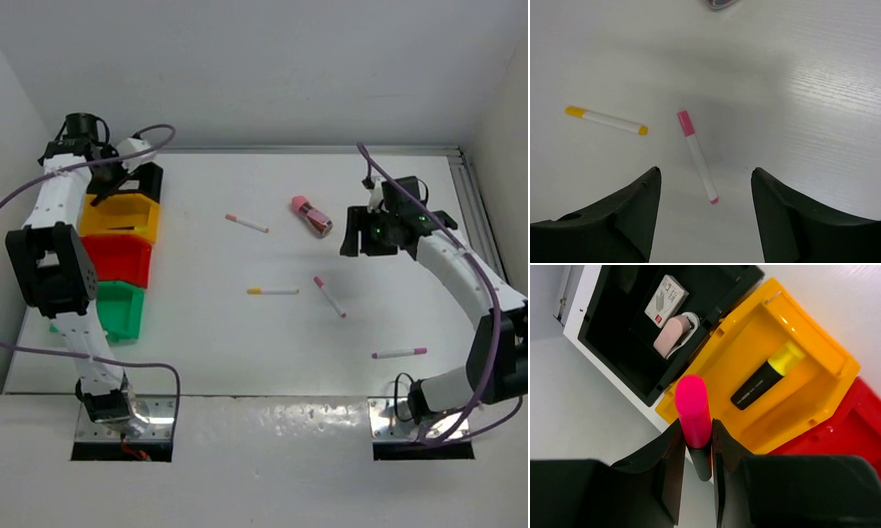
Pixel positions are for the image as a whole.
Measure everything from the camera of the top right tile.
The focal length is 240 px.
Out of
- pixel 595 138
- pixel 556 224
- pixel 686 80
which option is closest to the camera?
pixel 556 224

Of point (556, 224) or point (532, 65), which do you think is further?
point (532, 65)

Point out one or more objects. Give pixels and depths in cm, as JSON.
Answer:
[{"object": "pink-ended pen", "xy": [697, 155], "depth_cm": 28.8}, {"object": "yellow-ended pen", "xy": [605, 120], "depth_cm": 31.5}]

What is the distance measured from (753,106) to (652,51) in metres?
0.13

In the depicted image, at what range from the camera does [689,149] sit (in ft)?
0.96

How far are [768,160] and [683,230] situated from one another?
156 millimetres

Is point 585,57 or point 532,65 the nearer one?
point 585,57

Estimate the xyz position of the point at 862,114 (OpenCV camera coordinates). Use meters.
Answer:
(0.159, -0.017, 0.232)

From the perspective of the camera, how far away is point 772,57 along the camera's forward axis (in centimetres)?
24.4

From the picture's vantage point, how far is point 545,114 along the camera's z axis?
34.4 centimetres

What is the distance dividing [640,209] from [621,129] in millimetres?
232

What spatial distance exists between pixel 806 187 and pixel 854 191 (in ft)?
0.16

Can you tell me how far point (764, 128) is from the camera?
0.858 ft

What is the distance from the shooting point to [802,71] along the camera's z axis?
239mm

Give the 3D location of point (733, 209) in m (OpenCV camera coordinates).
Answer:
(0.035, 0.099, 0.294)

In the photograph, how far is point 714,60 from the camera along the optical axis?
0.26 meters

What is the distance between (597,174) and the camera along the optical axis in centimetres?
34.1

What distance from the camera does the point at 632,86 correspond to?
29.5 cm
